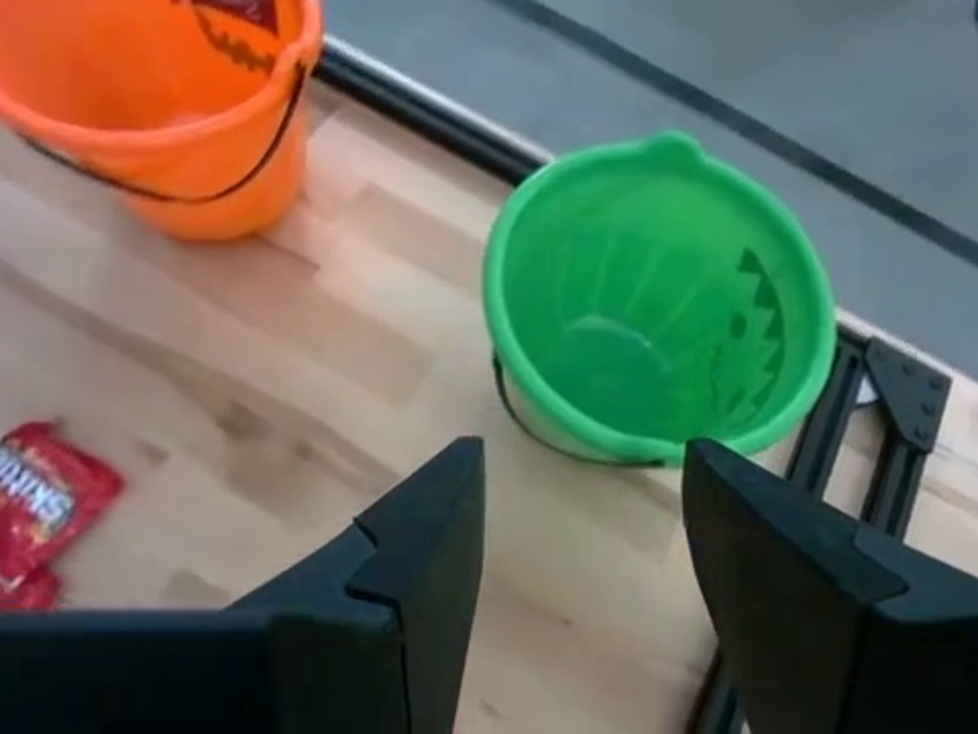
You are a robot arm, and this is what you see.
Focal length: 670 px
Compute the depth of the red candy packet at (27, 490) in camera coordinates. No need to be exact. Roughly 34 centimeters
sideways offset the red candy packet at (27, 490) vs gripper
No need to be exact. Left: 28 centimeters
